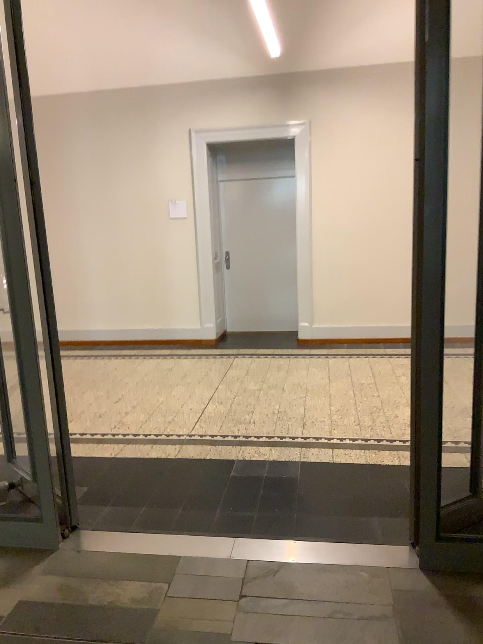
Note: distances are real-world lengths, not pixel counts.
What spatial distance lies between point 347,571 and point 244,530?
0.53 m

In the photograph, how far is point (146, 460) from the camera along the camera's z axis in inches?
133

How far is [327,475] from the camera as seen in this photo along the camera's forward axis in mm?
3094

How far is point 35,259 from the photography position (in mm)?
2334

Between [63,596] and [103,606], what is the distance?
0.20 meters

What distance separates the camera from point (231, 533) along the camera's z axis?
8.36ft

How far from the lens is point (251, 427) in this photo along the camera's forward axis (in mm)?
3846

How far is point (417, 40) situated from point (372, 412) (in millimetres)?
2684

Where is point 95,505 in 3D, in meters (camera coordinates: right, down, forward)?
(-0.76, 1.01, 2.83)

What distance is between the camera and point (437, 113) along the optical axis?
200 cm

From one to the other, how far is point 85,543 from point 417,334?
1782mm

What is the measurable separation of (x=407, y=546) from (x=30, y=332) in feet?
6.36

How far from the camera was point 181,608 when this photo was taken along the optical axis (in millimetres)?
2076

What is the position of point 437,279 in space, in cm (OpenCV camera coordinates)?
(75, -14, 204)

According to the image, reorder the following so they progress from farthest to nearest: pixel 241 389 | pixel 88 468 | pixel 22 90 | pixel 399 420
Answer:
pixel 241 389 > pixel 399 420 > pixel 88 468 > pixel 22 90

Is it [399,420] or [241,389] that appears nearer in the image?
[399,420]

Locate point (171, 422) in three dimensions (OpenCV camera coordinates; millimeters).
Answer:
(-515, 800, 3986)

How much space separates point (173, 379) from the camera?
496cm

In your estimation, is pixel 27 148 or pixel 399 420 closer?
pixel 27 148

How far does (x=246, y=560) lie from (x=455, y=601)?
2.78 ft

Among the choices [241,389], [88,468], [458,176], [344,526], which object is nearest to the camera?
[344,526]

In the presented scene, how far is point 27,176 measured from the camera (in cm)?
226
